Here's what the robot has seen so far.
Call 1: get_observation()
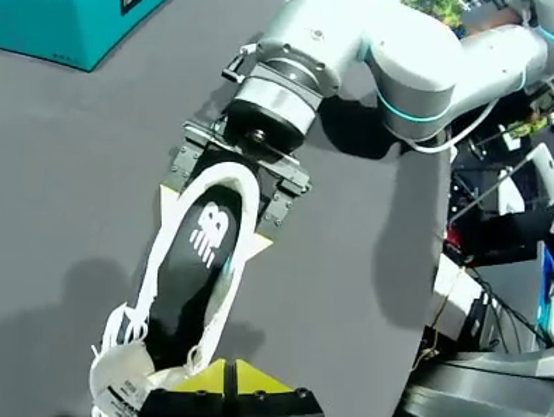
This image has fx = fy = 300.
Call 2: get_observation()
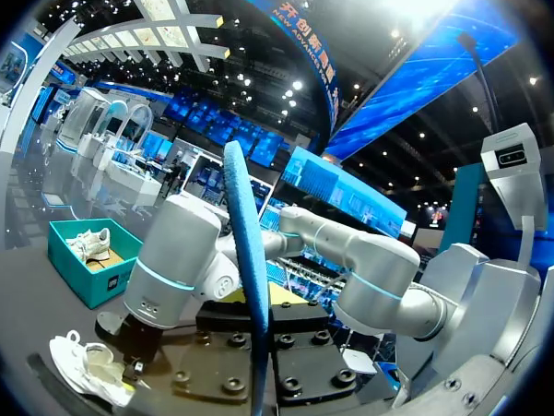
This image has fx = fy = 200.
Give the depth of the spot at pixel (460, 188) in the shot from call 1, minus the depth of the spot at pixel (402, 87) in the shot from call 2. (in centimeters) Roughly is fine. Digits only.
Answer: -92
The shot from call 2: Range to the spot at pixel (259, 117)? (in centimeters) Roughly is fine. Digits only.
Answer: 655
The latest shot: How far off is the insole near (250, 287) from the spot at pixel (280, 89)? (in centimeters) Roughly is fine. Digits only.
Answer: 601
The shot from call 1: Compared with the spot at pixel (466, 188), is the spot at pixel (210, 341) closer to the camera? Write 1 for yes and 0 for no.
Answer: 1
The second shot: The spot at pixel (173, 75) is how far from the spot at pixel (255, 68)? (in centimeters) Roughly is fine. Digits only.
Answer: 344
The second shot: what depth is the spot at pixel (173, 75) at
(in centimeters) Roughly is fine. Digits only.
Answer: 519
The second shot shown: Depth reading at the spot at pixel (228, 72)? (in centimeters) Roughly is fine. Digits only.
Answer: 495
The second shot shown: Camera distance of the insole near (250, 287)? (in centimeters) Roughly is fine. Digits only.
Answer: 8
